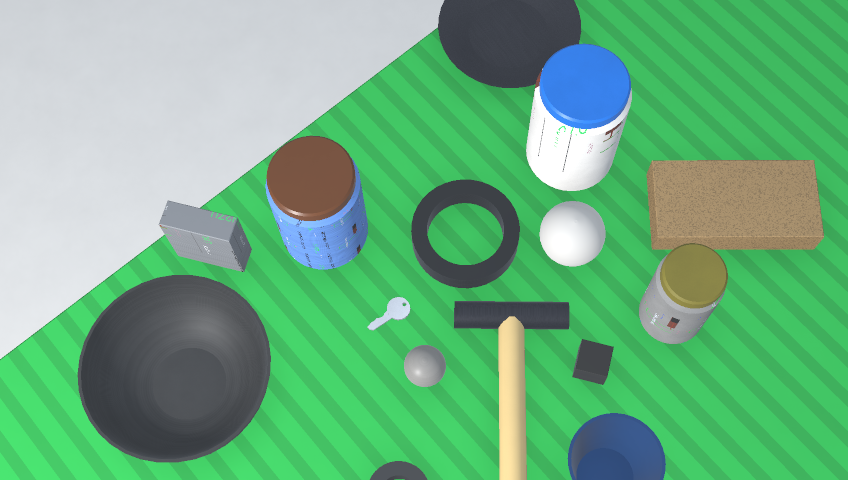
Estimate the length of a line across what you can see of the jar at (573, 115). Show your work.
Physical size ≈ 8.5 cm
Endpoints: (532, 105), (622, 128)
Apparent size = sqrt((622 - 532)^2 + (128 - 105)^2) = 93 px
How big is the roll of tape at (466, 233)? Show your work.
Physical size ≈ 10.6 cm
Endpoints: (411, 233), (519, 233)
Apparent size = 519 - 411 = 108 px
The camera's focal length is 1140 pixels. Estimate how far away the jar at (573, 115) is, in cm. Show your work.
Depth = focal length * physical size / apparent size = 1140 * 8.5 / 93 = 104.2 cm
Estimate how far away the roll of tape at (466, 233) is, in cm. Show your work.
Depth = focal length * physical size / apparent size = 1140 * 10.6 / 108 = 111.9 cm
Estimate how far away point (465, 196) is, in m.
1.145
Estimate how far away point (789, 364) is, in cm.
109.4
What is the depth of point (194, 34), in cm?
200.4
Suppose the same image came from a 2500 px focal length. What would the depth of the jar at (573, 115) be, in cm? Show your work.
Depth = focal length * physical size / apparent size = 2500 * 8.5 / 93 = 228.5 cm
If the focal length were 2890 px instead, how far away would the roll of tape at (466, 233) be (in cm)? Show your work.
Depth = focal length * physical size / apparent size = 2890 * 10.6 / 108 = 283.6 cm
